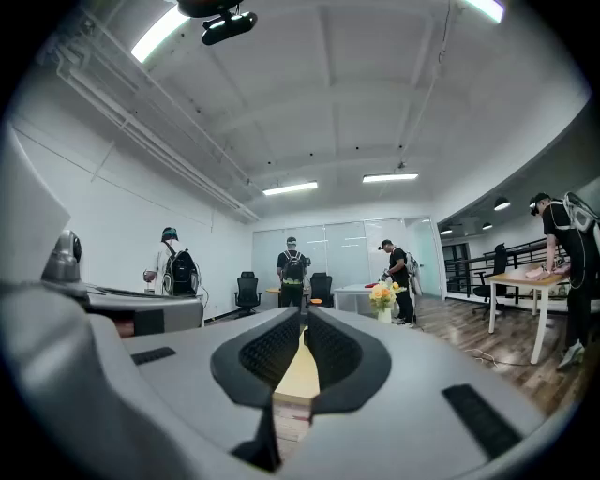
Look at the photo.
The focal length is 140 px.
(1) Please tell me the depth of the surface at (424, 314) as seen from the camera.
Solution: Roughly 2.14 m from the viewpoint.
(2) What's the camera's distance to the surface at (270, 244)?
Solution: It's roughly 3.94 m from the lens.
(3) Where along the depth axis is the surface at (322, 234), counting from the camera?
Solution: Around 3.70 m.
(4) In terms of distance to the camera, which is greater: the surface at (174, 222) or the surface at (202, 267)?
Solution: The surface at (202, 267), it's more distant.
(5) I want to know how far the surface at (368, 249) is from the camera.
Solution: About 3.36 m from the camera.
